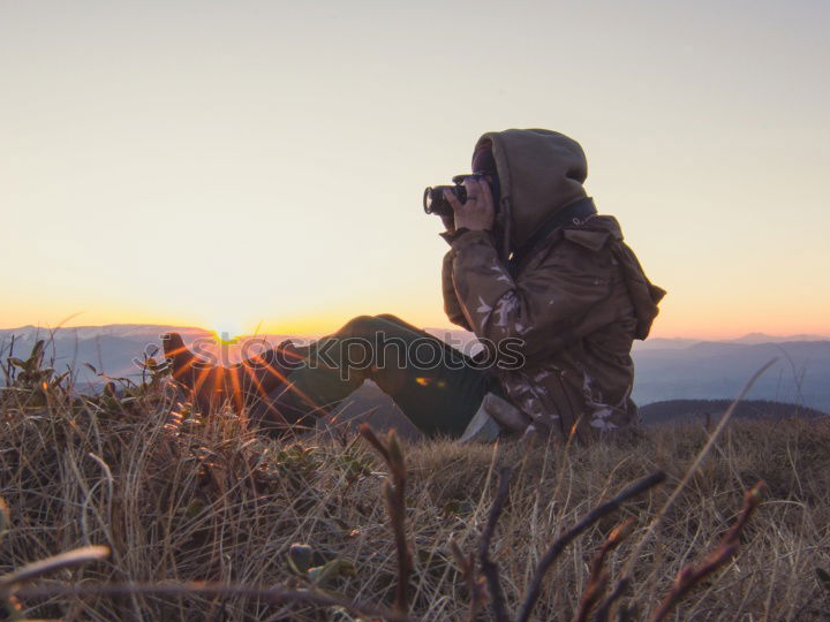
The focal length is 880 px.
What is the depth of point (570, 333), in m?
2.424
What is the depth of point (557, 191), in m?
2.534
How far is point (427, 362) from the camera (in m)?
2.694
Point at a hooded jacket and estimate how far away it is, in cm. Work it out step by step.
Location: (552, 293)
Opposite edges: (520, 129), (580, 435)
Apparent size = √((580 - 520)² + (435 - 129)²) = 312 px
Actual size ≈ 88.0 cm
Depth = focal length × actual size / apparent size = 880 × 88.0 / 312 = 248.2 cm
